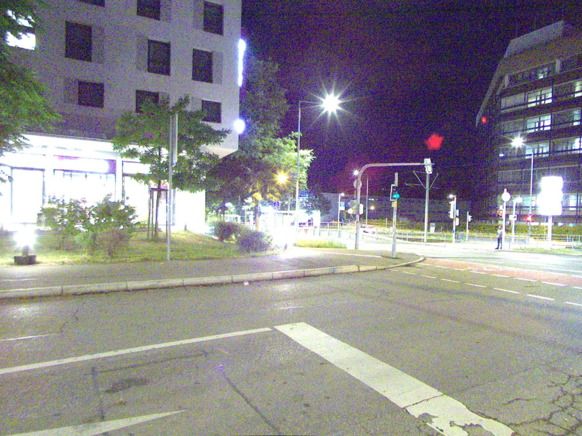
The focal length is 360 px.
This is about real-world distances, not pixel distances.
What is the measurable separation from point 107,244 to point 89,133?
9.28m

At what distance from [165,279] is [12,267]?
3124mm

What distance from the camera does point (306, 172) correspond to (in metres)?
34.2

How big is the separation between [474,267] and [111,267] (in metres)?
10.8

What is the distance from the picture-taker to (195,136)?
47.4 feet

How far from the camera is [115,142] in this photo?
45.3 feet

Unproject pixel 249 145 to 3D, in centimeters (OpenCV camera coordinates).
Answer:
(-360, -606, 3090)

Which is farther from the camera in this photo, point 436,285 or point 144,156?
point 144,156

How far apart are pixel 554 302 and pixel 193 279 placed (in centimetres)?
696

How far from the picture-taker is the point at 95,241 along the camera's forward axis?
9.09m

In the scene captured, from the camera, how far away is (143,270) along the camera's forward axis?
7.72 m

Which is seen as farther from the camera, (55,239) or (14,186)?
(14,186)

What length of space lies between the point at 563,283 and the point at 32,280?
38.8 ft

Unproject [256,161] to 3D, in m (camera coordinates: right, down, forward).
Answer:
(-3.12, -4.83, 31.70)

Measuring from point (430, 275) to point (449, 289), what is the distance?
2.19m

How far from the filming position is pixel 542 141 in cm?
5674

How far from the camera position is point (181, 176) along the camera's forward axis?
1310 centimetres

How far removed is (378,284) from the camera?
815 cm

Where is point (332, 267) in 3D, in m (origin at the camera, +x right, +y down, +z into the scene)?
(1.14, 1.34, 10.04)

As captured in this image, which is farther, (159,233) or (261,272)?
(159,233)

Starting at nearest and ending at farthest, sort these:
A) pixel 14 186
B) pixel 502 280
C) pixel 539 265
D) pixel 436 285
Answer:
pixel 436 285 < pixel 502 280 < pixel 539 265 < pixel 14 186

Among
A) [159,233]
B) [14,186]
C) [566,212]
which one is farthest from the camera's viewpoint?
[566,212]

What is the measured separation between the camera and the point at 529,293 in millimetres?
7669
